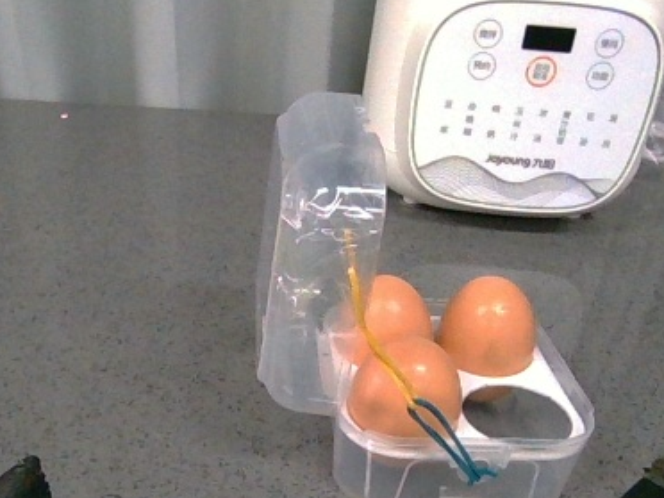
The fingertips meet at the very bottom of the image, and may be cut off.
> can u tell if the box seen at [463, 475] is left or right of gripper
right
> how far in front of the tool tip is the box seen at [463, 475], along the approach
126 mm
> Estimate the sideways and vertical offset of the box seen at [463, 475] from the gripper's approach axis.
right: 62 mm and down: 108 mm
